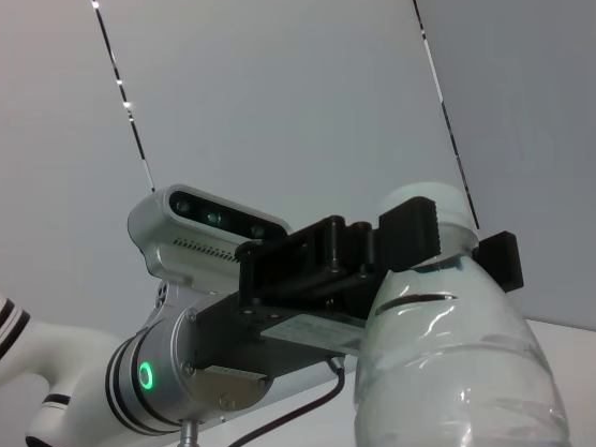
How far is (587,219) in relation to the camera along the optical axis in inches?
27.24

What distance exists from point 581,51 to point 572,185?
0.491ft

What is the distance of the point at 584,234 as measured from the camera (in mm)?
704

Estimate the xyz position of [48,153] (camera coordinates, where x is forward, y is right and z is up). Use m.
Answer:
(0.759, -0.288, 0.081)

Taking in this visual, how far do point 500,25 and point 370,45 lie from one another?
195 millimetres

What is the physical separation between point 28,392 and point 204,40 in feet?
1.532

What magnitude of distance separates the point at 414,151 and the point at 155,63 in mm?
359

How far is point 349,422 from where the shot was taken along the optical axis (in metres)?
0.685

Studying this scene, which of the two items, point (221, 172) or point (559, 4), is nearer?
point (559, 4)

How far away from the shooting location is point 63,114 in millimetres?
763

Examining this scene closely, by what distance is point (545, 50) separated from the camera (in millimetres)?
666

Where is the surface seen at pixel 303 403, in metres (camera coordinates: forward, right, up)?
(0.792, 0.007, -0.218)

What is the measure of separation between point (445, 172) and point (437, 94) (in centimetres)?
10.7

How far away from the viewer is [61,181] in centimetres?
76.3

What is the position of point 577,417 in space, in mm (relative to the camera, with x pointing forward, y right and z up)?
(547, 233, -162)

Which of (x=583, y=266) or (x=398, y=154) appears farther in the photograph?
(x=398, y=154)

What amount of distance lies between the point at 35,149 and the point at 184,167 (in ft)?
0.555

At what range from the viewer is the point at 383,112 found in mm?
875

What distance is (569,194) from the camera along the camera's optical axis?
0.707 m

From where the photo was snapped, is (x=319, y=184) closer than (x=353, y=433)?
No

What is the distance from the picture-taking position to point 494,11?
0.724 meters
